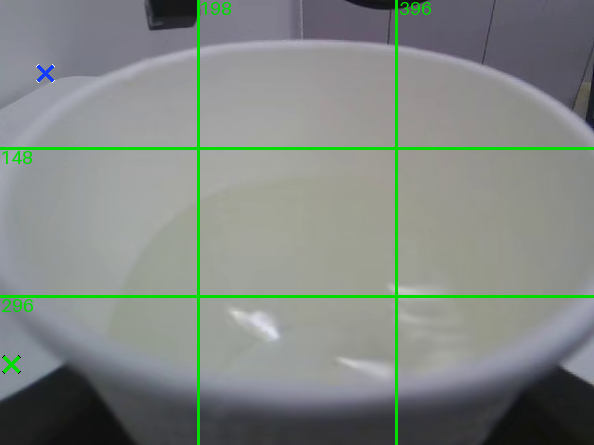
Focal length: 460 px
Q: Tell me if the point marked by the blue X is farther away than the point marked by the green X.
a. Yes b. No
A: a
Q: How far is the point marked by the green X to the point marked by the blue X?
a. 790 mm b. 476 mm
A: b
